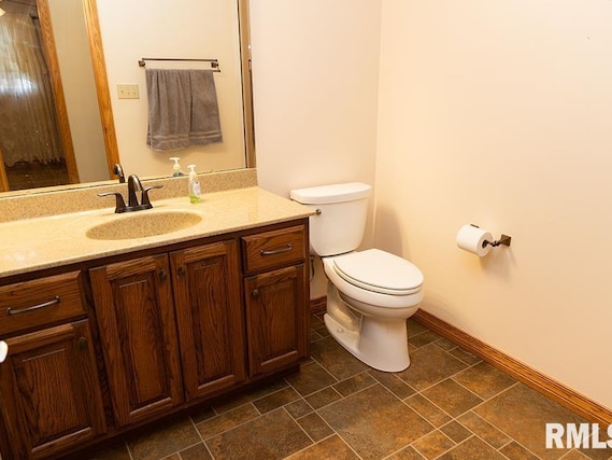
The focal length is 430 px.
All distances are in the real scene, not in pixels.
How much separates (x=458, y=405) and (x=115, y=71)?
2.04m

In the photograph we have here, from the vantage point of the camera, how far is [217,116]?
2.10 metres

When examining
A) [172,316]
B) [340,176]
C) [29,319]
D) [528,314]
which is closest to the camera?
[29,319]

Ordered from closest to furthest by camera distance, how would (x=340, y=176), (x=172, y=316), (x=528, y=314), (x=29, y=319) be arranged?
(x=29, y=319)
(x=172, y=316)
(x=528, y=314)
(x=340, y=176)

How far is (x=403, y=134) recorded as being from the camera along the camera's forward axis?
7.93 ft

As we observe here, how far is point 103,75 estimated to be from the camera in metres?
1.82

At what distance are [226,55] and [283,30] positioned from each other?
0.32m

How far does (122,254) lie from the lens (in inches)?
57.7

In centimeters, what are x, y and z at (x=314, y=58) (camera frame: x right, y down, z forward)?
(5, -89, 225)

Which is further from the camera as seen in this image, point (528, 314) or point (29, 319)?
point (528, 314)

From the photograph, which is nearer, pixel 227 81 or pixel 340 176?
pixel 227 81

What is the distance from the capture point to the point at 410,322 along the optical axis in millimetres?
2565

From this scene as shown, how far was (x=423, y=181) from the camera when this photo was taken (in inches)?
92.8

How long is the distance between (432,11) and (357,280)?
1365mm

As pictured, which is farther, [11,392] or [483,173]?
[483,173]

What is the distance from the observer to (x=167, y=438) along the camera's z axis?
1.73 m

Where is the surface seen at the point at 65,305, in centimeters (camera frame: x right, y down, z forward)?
(-78, 24, 141)

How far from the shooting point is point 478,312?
2197mm

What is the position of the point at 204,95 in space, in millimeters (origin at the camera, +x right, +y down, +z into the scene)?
(-475, -633, 2049)

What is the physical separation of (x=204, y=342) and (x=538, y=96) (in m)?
1.67

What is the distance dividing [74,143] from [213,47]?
0.75 metres

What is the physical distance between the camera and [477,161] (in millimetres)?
2048

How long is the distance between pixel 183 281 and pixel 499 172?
4.74 feet
